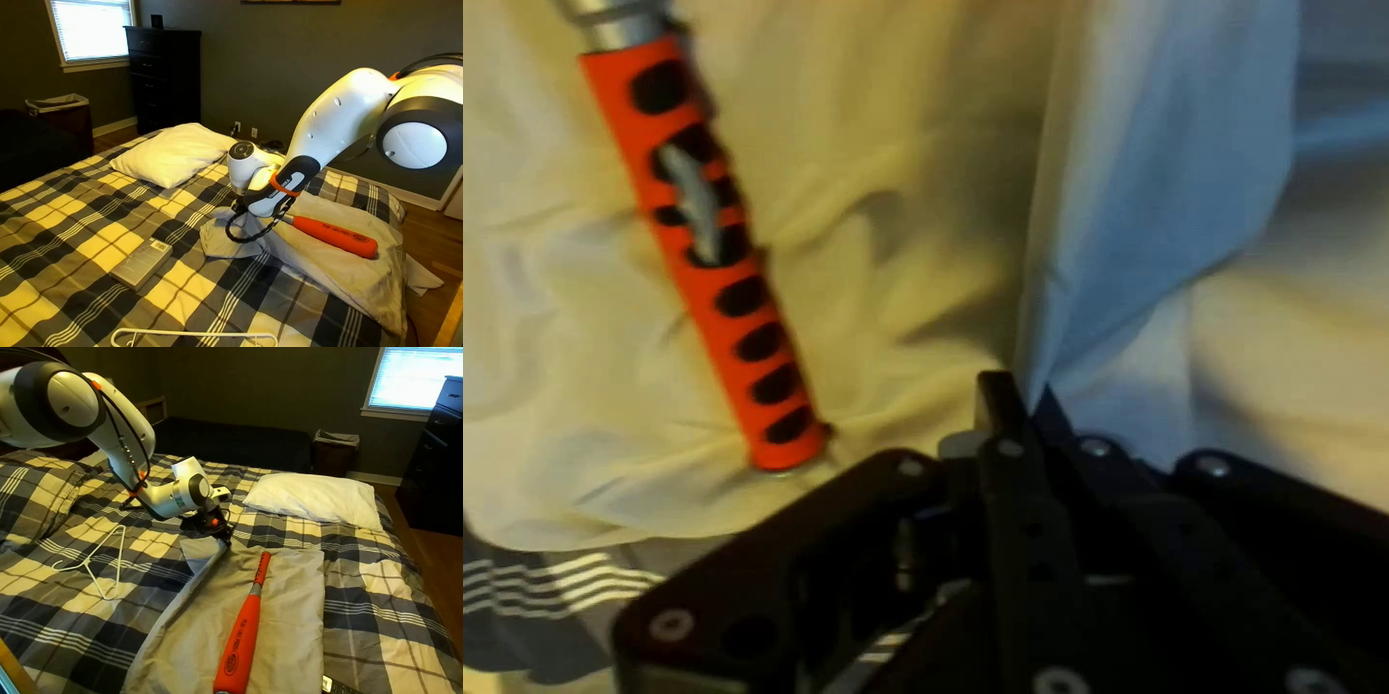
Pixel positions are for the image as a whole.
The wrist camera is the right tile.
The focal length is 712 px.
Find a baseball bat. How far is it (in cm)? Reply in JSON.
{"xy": [716, 289], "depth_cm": 26.5}
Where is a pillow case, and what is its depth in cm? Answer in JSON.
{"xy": [873, 289], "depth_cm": 26.5}
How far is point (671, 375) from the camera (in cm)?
33.1
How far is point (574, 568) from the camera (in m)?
0.435
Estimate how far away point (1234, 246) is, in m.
0.196
